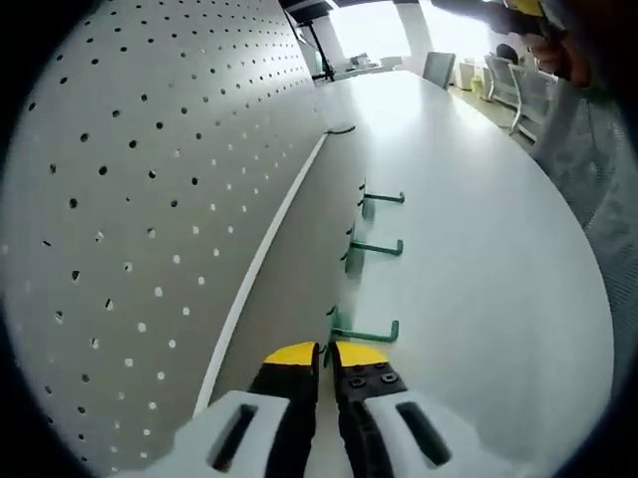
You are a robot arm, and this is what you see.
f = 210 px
Along the camera's viewing axis, point (202, 256) is 14 cm out.
The z-distance from the camera to point (471, 239) is 14 cm.
Of point (350, 67) and point (243, 176), the more distant from the viewpoint is point (350, 67).
Point (185, 243) and point (350, 67) sit about 422 cm from each other.
In this image, the depth of point (343, 233) is roughly 19 cm.
The distance from the camera to point (246, 101) is 17 cm.
